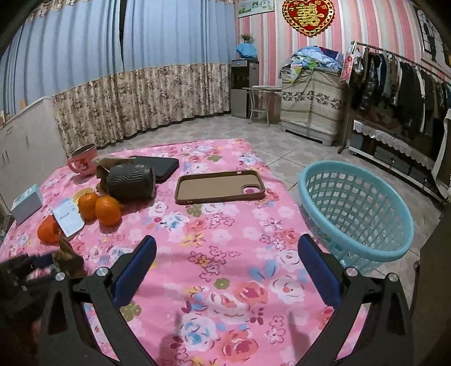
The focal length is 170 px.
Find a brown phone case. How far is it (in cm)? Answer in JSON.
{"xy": [220, 187], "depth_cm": 29.9}
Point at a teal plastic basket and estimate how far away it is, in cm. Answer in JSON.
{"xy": [358, 213], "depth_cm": 33.0}
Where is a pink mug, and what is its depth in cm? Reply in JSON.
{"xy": [83, 161], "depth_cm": 32.0}
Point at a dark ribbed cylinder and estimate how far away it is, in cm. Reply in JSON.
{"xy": [131, 183], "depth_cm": 24.0}
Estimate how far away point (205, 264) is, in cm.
17.3
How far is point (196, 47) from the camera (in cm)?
202.7
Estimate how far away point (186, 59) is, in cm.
206.2
